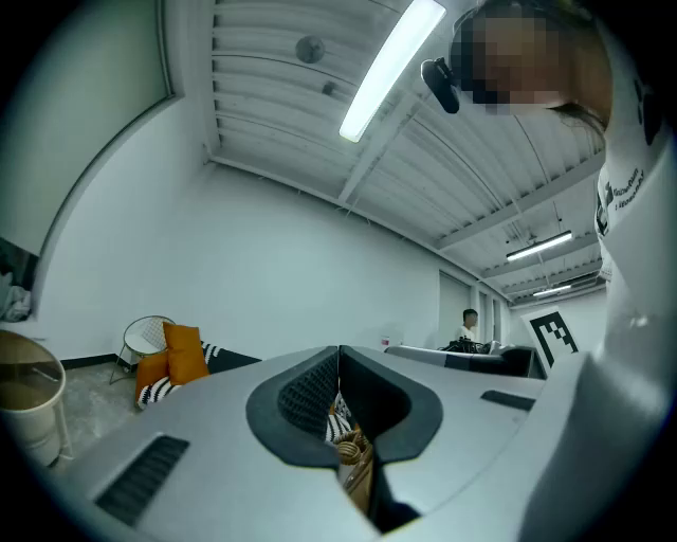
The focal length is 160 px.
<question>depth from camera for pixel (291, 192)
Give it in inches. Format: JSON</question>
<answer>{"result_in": 83.4}</answer>
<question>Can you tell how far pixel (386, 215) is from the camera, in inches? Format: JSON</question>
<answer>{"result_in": 92.9}</answer>
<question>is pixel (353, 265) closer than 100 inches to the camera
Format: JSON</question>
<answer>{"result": true}</answer>
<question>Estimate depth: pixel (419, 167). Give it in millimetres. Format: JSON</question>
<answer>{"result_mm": 1572}</answer>
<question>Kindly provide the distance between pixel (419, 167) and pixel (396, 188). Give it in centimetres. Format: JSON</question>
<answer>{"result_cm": 42.6}</answer>
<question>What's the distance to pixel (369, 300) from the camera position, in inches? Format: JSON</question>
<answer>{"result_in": 83.6}</answer>
